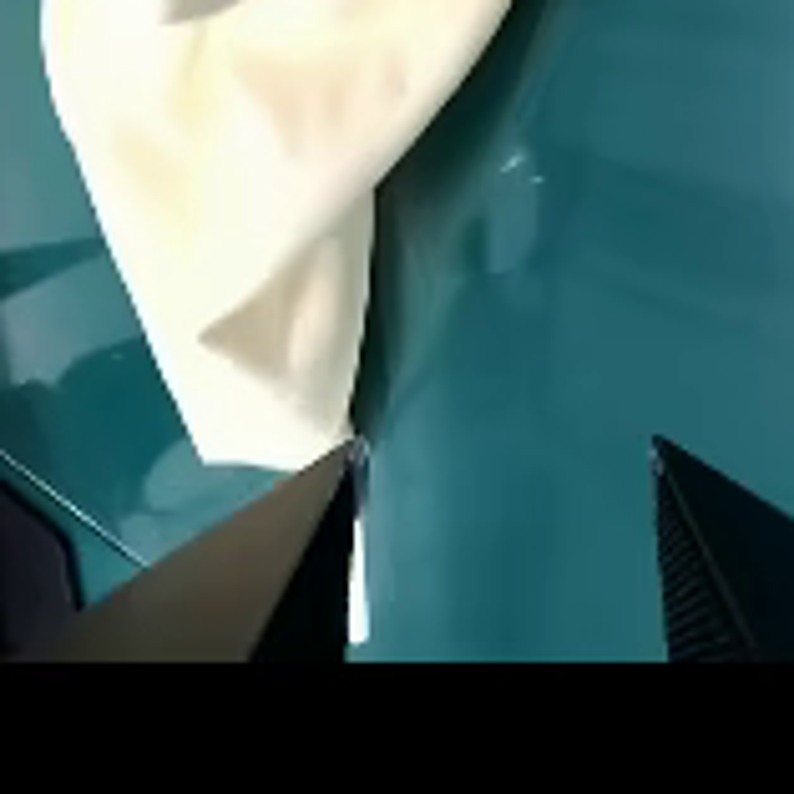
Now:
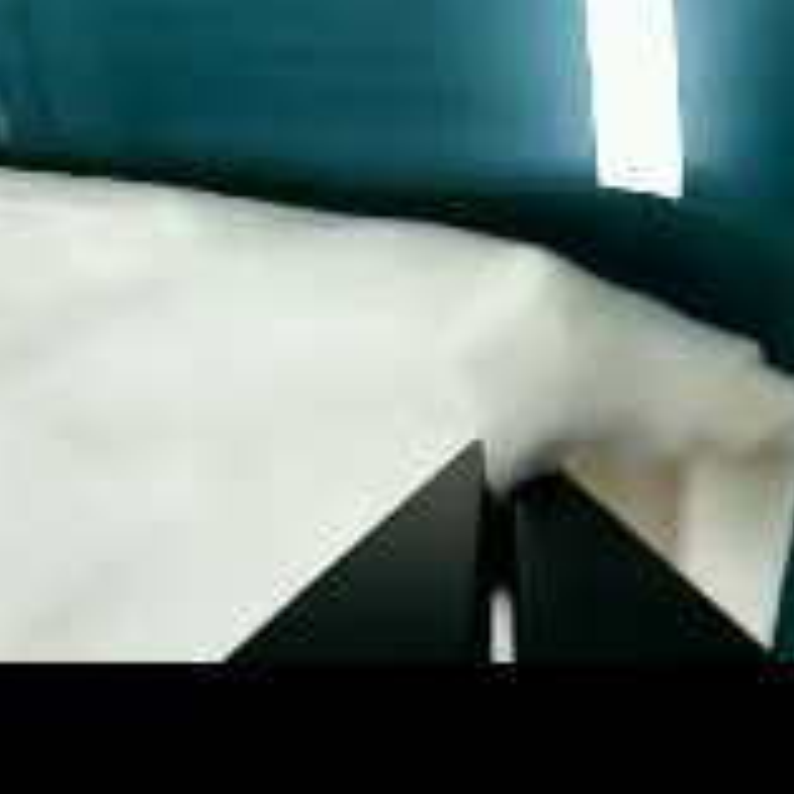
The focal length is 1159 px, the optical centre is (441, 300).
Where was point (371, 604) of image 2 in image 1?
on the gripper
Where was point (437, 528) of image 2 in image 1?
on the gripper
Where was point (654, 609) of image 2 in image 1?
on the gripper
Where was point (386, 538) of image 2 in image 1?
on the gripper
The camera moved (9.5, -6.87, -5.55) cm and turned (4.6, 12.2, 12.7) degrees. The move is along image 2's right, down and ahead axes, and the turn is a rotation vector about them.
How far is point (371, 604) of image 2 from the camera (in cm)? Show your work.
In image 1: it moves with the camera, so can't triangulate
Depth by eye ≈ 11.4 cm
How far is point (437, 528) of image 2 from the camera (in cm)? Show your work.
In image 1: it moves with the camera, so can't triangulate
Depth by eye ≈ 13.4 cm
